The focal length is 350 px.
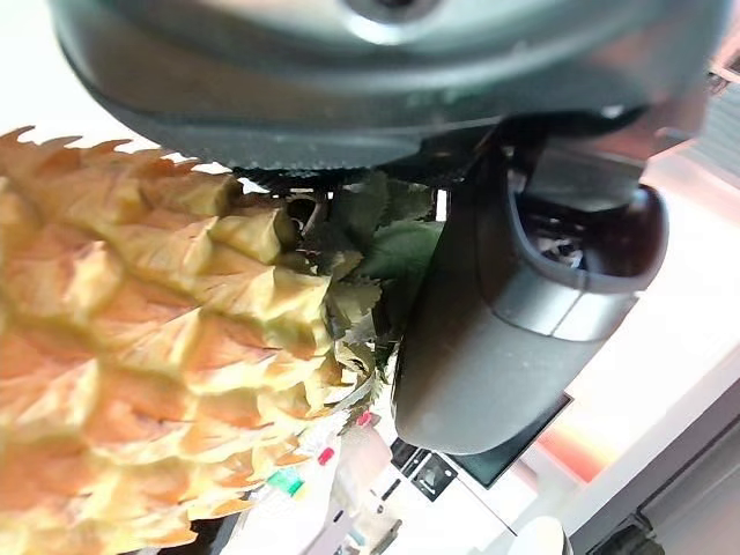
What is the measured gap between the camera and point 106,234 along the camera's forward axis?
0.07m

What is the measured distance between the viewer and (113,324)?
2.58 inches

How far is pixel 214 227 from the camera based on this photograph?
7.4cm

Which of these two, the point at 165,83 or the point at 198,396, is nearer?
the point at 165,83

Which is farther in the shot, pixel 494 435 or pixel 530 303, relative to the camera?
pixel 494 435

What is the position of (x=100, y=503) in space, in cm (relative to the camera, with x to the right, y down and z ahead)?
(-5.7, 4.1, 7.0)

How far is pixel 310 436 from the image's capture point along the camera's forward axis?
9.7 cm

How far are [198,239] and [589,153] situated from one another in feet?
0.23

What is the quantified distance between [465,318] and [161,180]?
70 mm

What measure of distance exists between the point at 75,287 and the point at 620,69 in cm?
9.1

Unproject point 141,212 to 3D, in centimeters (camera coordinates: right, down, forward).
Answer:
(-4.9, -1.8, 7.2)

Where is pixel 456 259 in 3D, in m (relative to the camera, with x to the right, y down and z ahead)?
(0.012, -0.007, 0.061)

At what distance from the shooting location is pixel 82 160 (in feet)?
0.25

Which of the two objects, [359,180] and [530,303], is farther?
[359,180]

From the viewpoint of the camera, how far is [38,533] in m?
0.07

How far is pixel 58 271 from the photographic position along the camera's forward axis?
0.204 ft

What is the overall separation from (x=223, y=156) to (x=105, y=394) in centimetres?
4.9

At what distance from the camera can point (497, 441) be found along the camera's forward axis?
81mm

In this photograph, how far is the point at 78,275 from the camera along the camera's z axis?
6.3cm

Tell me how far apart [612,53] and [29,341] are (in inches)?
3.89

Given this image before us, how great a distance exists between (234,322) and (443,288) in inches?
1.73
